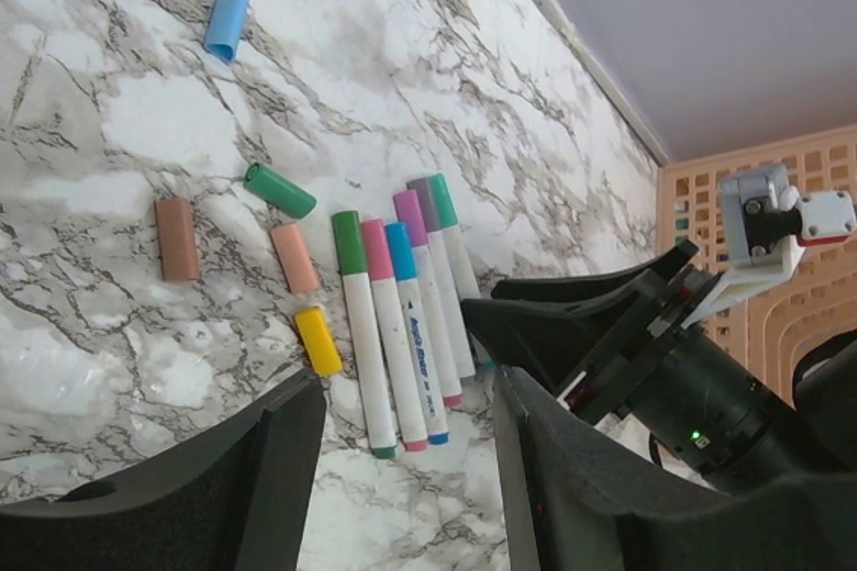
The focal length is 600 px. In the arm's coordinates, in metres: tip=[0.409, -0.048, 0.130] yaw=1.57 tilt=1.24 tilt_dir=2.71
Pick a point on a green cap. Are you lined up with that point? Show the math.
Green cap: at (264, 180)
Spot straight below the gripper: (177, 388)
Offset right in the picture ≈ 0.026 m
Offset up in the picture ≈ 0.085 m
Picture right, in the arm's axes = (cos(yaw), sin(yaw)) = (cos(1.57), sin(1.57)) = (0.001, 1.000)
Picture up, in the arm's axes = (-sin(yaw), cos(yaw)) = (-1.000, 0.001)
Move = offset right · picture right + offset up · picture up = 0.026 · (0.001, 1.000) + 0.085 · (-1.000, 0.001) = (-0.085, 0.026) m
Goal = tip + move = (0.409, -0.048) + (-0.085, 0.026) = (0.324, -0.022) m
Length of the move = √((-0.085)² + 0.026²) = 0.089 m
Lined up (within 0.02 m)? 0.089 ≥ 0.02, so no
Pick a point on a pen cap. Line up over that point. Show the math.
Pen cap: at (402, 253)
Spot straight below the gripper: (177, 388)
Offset right in the picture ≈ 0.110 m
Offset up in the picture ≈ 0.070 m
Picture right, in the arm's axes = (cos(yaw), sin(yaw)) = (cos(1.57), sin(1.57)) = (0.001, 1.000)
Picture up, in the arm's axes = (-sin(yaw), cos(yaw)) = (-1.000, 0.001)
Move = offset right · picture right + offset up · picture up = 0.110 · (0.001, 1.000) + 0.070 · (-1.000, 0.001) = (-0.070, 0.110) m
Goal = tip + move = (0.409, -0.048) + (-0.070, 0.110) = (0.339, 0.062) m
Length of the move = √((-0.070)² + 0.110²) = 0.130 m
Lined up already (within 0.02 m)? 0.130 ≥ 0.02, so no
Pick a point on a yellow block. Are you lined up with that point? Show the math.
Yellow block: at (311, 321)
Spot straight below the gripper: (177, 388)
Offset right in the picture ≈ 0.055 m
Offset up in the picture ≈ 0.029 m
Picture right, in the arm's axes = (cos(yaw), sin(yaw)) = (cos(1.57), sin(1.57)) = (0.001, 1.000)
Picture up, in the arm's axes = (-sin(yaw), cos(yaw)) = (-1.000, 0.001)
Move = offset right · picture right + offset up · picture up = 0.055 · (0.001, 1.000) + 0.029 · (-1.000, 0.001) = (-0.029, 0.055) m
Goal = tip + move = (0.409, -0.048) + (-0.029, 0.055) = (0.380, 0.007) m
Length of the move = √((-0.029)² + 0.055²) = 0.062 m
Lined up (within 0.02 m)? 0.062 ≥ 0.02, so no
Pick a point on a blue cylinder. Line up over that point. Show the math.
Blue cylinder: at (229, 9)
Spot straight below the gripper: (177, 388)
Offset right in the picture ≈ 0.005 m
Offset up in the picture ≈ 0.153 m
Picture right, in the arm's axes = (cos(yaw), sin(yaw)) = (cos(1.57), sin(1.57)) = (0.001, 1.000)
Picture up, in the arm's axes = (-sin(yaw), cos(yaw)) = (-1.000, 0.001)
Move = offset right · picture right + offset up · picture up = 0.005 · (0.001, 1.000) + 0.153 · (-1.000, 0.001) = (-0.153, 0.005) m
Goal = tip + move = (0.409, -0.048) + (-0.153, 0.005) = (0.256, -0.043) m
Length of the move = √((-0.153)² + 0.005²) = 0.153 m
Lined up already (within 0.02 m)? 0.153 ≥ 0.02, so no
